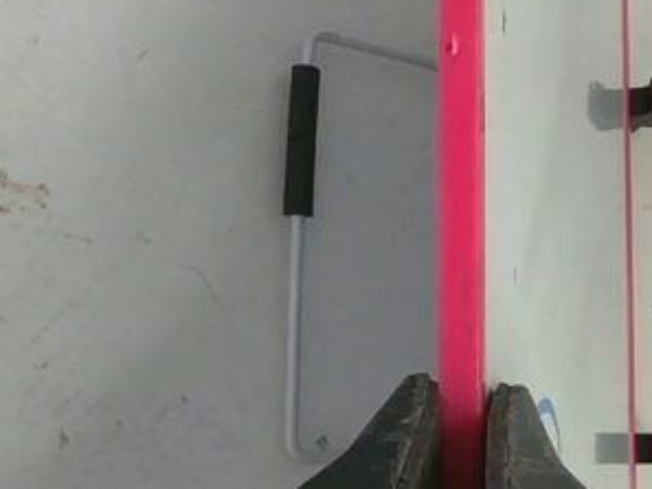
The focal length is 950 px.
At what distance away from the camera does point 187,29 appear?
1.090 feet

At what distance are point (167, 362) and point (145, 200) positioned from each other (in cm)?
5.2

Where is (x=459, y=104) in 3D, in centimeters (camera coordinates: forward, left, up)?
(13.6, -1.9, 2.0)

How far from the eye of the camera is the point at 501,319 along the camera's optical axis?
0.146 m

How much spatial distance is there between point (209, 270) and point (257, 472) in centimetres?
7.0

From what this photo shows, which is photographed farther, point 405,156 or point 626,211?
point 626,211

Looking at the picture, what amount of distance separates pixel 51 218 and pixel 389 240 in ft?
0.389

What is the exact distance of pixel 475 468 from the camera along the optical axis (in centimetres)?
12.6

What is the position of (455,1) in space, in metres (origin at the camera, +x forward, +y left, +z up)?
(0.138, -0.019, 0.035)

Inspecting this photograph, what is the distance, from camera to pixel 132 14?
32.4cm

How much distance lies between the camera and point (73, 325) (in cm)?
30.4

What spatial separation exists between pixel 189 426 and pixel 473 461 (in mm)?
202

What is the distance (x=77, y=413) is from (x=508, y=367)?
18.4 cm

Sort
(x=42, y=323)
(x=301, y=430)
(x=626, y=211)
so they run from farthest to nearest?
(x=626, y=211)
(x=301, y=430)
(x=42, y=323)

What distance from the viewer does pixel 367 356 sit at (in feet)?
1.148

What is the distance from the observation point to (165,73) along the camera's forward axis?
327 mm

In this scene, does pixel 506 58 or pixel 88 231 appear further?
pixel 88 231

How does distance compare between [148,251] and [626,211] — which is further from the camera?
[626,211]

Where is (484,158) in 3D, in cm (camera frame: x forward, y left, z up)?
(13.6, -2.3, 1.2)

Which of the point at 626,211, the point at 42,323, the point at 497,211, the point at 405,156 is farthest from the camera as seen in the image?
the point at 626,211

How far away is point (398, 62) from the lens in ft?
1.216

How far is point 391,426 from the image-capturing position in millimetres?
119

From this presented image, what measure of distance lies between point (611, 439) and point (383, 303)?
0.401 ft
